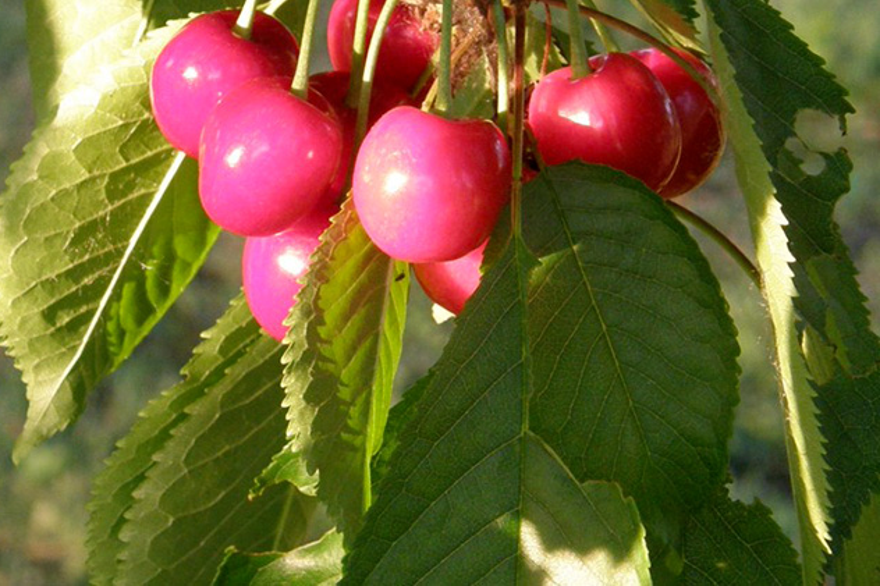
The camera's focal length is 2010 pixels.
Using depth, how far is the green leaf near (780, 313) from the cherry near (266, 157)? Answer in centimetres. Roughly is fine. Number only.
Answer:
7
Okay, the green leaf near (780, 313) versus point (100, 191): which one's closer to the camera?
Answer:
green leaf near (780, 313)
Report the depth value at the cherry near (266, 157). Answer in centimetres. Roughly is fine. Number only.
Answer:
28
